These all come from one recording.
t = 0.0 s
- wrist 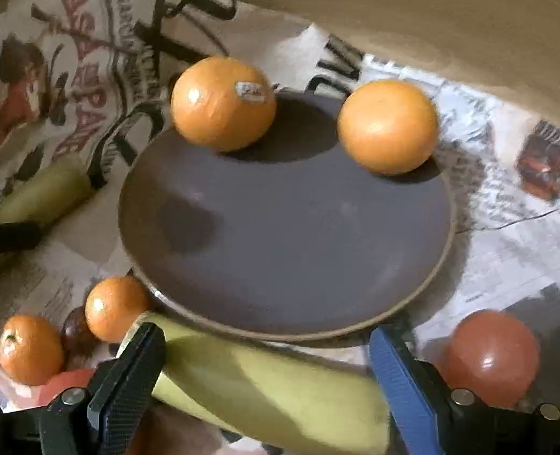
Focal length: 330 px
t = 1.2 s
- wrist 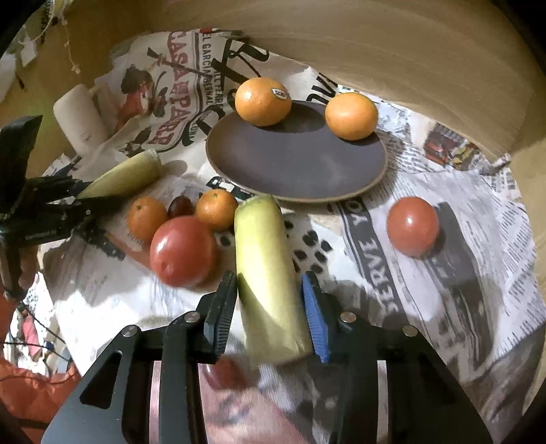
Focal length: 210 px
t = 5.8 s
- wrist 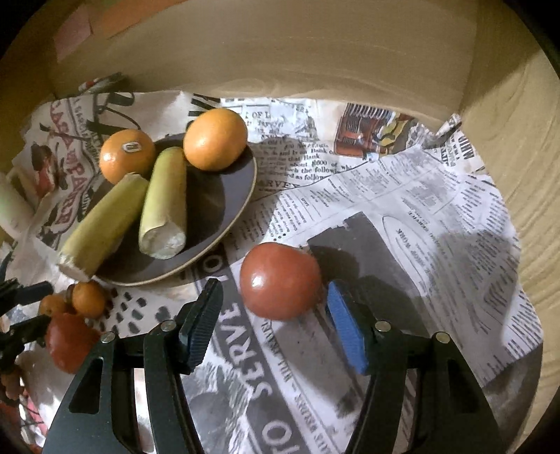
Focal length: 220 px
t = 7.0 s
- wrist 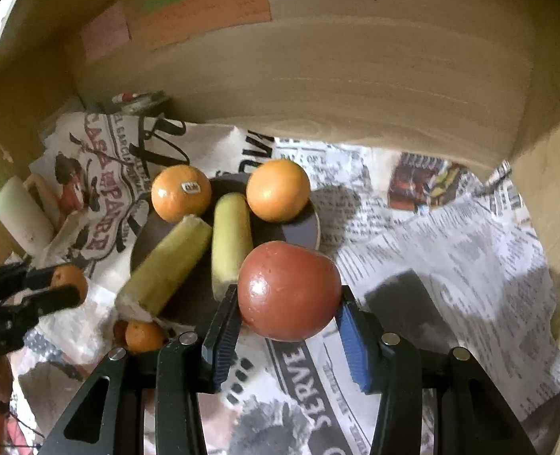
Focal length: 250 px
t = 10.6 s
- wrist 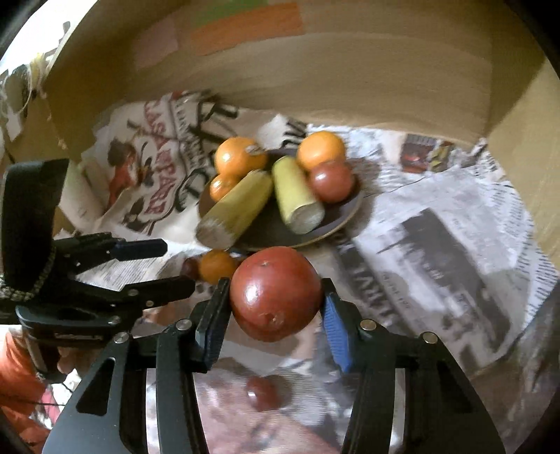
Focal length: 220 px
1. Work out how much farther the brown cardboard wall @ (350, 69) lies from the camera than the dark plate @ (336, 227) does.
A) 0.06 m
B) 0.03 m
A)
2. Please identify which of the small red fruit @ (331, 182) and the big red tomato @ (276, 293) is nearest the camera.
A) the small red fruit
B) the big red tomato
B)
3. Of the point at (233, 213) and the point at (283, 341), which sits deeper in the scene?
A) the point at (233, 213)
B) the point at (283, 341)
A)
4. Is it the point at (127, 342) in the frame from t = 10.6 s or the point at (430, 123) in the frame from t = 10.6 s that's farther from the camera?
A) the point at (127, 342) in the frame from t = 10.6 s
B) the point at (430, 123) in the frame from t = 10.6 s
B)
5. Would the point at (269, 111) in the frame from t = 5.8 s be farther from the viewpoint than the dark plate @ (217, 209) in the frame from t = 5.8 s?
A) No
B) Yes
B)
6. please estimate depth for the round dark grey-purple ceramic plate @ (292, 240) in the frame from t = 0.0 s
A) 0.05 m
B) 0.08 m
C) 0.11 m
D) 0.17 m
D)
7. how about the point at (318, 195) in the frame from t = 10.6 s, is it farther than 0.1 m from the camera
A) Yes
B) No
A)
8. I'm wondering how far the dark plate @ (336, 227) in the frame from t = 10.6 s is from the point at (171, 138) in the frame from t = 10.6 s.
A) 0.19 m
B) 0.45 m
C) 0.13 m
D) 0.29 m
D)
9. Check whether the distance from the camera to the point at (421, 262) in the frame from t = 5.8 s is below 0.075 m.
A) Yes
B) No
B)
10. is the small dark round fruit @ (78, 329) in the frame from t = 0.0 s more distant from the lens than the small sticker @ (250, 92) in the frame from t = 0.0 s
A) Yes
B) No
B)
